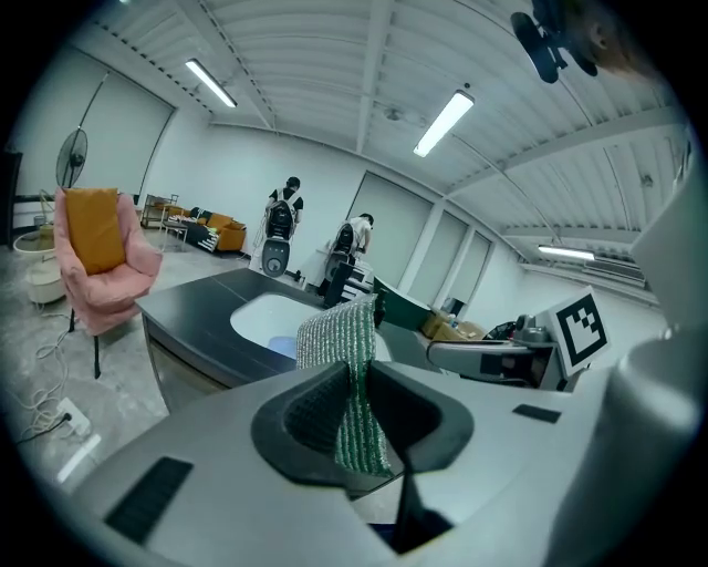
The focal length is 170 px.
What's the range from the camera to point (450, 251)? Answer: Roughly 3352 mm from the viewpoint.
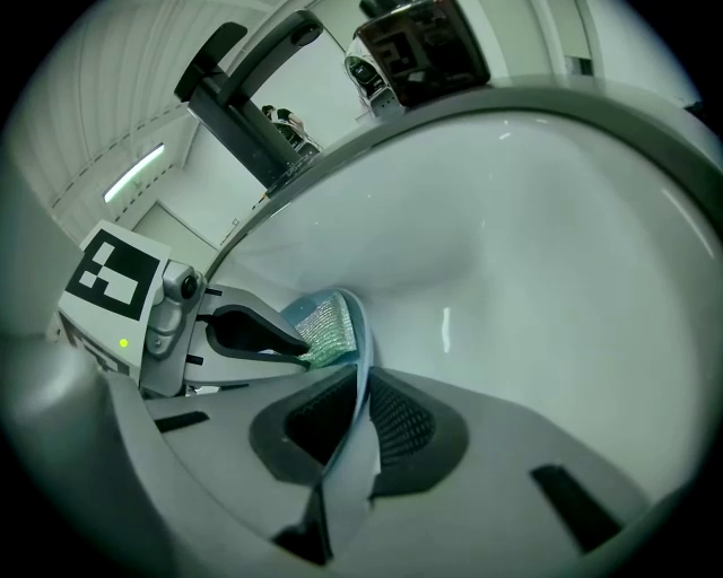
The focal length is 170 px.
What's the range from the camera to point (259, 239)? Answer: Roughly 198 mm from the viewpoint.
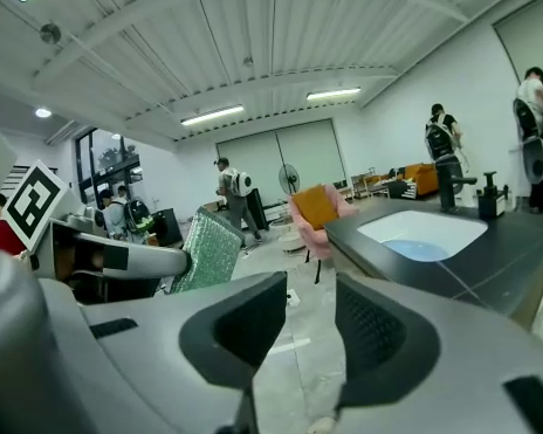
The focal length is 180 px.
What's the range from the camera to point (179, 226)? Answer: Roughly 4685 mm from the viewpoint.
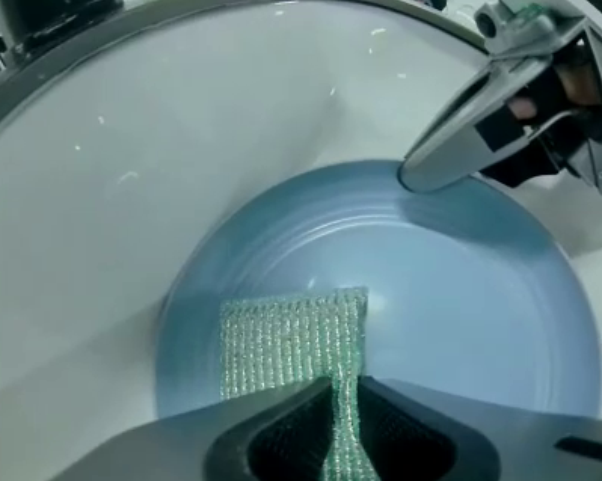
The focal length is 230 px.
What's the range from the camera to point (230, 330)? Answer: Roughly 121 mm from the viewpoint.
